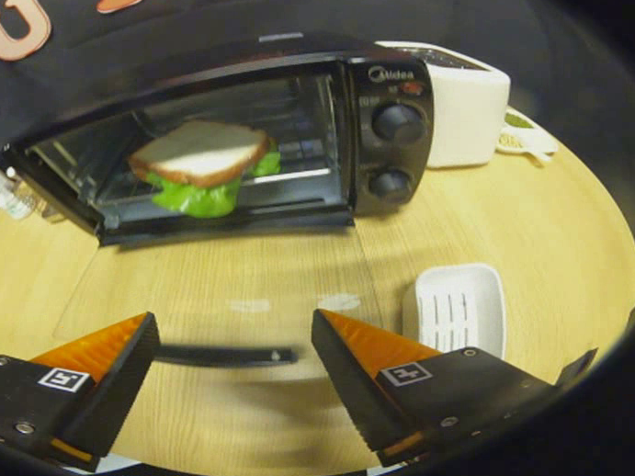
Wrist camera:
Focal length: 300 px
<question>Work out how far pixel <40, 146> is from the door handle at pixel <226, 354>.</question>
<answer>about 0.271 metres</answer>
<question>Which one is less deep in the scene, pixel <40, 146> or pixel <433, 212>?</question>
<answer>pixel <40, 146></answer>
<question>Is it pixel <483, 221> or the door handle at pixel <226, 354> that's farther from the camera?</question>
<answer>pixel <483, 221></answer>
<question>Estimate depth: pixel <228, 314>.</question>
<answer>about 0.248 metres</answer>
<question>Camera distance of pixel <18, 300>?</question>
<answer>about 0.260 metres</answer>
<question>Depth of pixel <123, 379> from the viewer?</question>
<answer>about 0.084 metres</answer>
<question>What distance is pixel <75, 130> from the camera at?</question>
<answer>about 0.164 metres</answer>
